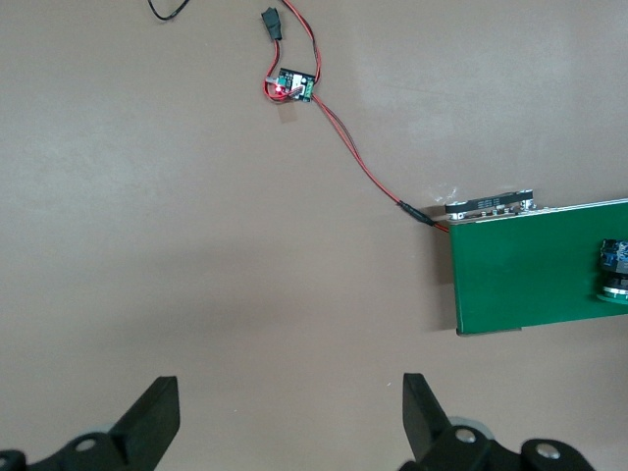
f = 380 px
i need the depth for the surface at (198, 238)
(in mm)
562 mm
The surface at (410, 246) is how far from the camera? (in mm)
555 mm
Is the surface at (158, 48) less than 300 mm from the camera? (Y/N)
N
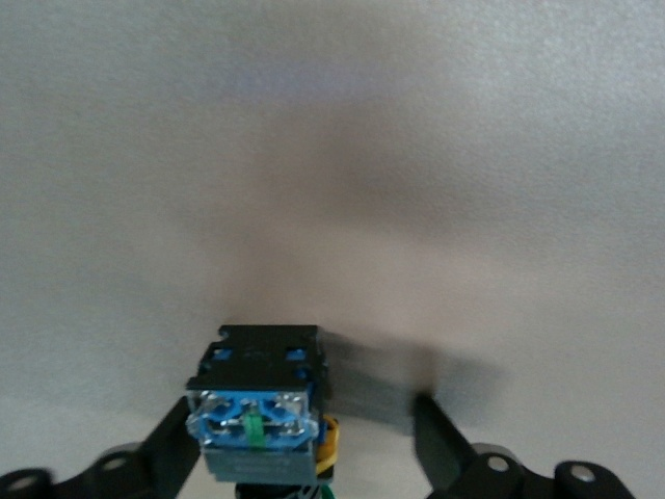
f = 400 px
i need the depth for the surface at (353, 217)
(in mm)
111 mm
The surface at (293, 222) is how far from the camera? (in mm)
113 mm
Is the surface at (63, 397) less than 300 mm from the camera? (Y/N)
Y
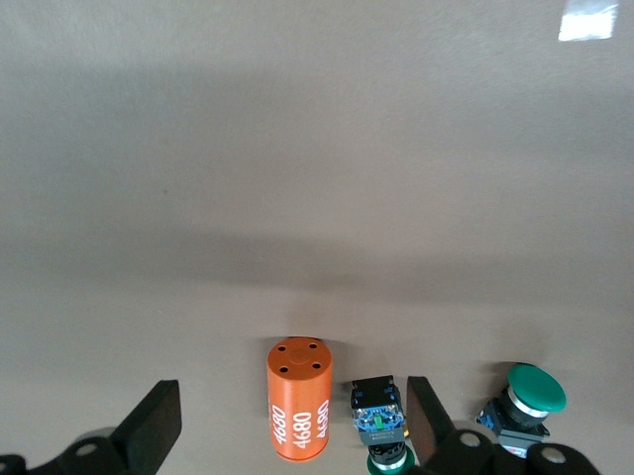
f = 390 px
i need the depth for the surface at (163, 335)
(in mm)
290 mm
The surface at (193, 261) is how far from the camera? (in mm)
261 mm
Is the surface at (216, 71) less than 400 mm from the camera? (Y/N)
Y
